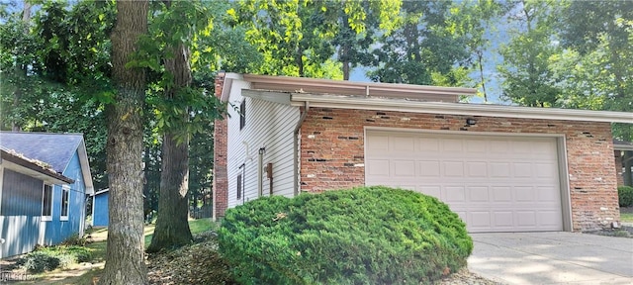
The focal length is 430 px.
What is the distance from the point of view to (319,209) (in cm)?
460

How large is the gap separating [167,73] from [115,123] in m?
1.18

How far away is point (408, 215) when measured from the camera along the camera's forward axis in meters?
4.72

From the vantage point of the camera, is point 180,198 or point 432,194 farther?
point 180,198

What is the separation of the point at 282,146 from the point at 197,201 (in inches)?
1298

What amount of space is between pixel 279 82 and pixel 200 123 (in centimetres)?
559

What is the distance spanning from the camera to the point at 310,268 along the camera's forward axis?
388 centimetres

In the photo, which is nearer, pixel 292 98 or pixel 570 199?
pixel 292 98

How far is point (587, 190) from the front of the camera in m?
8.89

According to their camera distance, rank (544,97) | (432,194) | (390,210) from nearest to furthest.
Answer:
(390,210)
(432,194)
(544,97)

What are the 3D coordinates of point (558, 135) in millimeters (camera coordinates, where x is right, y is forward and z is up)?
(5026, 8961, 154)

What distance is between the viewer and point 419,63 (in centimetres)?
2250

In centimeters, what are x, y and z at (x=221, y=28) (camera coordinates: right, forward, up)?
(-361, 1633, 433)

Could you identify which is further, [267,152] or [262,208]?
[267,152]

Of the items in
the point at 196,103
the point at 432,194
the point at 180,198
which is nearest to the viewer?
the point at 196,103

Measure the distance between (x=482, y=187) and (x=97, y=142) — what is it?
18.8 metres

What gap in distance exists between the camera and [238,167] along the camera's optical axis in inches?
578

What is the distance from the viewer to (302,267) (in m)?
3.88

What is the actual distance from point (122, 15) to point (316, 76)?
18072 mm

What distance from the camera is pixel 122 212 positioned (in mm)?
5164

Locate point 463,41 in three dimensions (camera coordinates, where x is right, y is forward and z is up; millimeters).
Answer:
(8048, 23625, 5555)

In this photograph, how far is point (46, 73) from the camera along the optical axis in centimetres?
675

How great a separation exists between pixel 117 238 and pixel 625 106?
68.3ft
